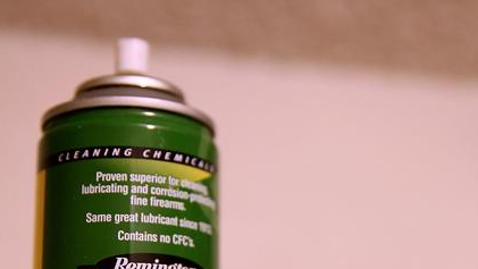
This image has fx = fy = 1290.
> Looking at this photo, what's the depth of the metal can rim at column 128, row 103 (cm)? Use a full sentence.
The range from the camera to the metal can rim at column 128, row 103 is 37cm.
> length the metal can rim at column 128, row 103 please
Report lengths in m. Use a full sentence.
Tip to tip, the metal can rim at column 128, row 103 measures about 0.05m.
